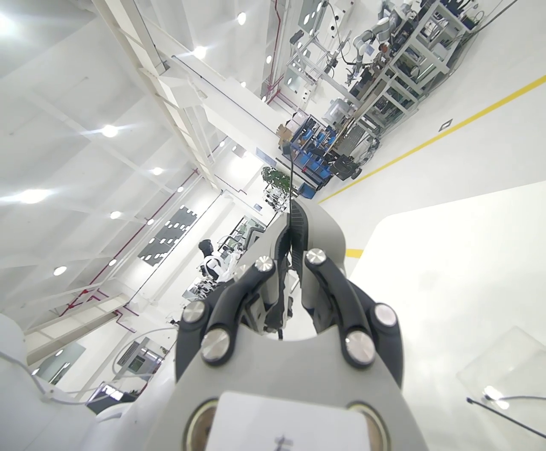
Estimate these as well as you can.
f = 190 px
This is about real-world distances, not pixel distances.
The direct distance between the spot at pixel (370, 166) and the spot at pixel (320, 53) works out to 2.73 meters.
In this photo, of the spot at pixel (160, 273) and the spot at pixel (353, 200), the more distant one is the spot at pixel (160, 273).
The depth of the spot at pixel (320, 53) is 3.98 meters.
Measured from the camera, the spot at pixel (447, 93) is 2.47 meters away.
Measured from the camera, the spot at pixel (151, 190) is 5.95 meters away.
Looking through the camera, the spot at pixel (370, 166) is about 3.30 meters away.
